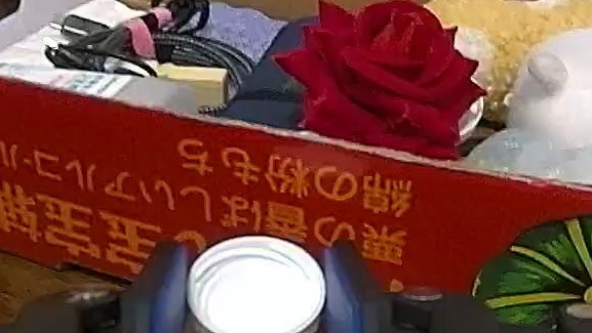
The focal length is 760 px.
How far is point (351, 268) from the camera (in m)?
0.118
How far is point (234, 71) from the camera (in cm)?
33.3
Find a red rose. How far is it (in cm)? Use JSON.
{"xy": [382, 73], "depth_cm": 20.3}
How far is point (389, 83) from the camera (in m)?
0.202
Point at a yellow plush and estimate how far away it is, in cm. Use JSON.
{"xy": [496, 27], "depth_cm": 30.5}
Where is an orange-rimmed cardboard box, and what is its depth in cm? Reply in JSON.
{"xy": [28, 170], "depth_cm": 21.4}
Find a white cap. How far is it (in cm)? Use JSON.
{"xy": [255, 295], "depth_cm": 12.2}
